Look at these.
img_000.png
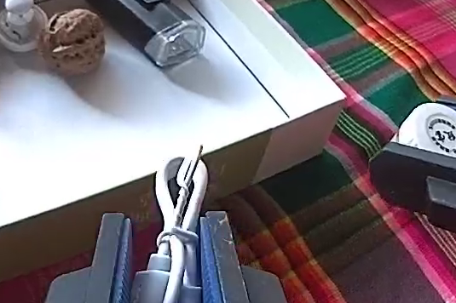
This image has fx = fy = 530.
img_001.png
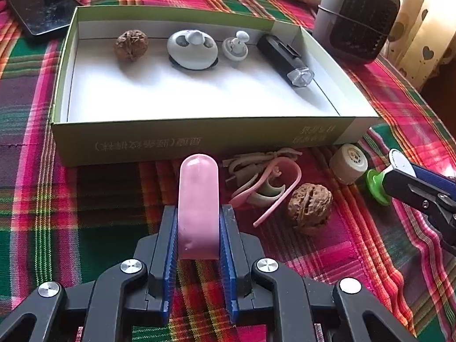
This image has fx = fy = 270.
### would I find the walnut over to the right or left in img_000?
left

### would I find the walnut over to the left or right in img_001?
left

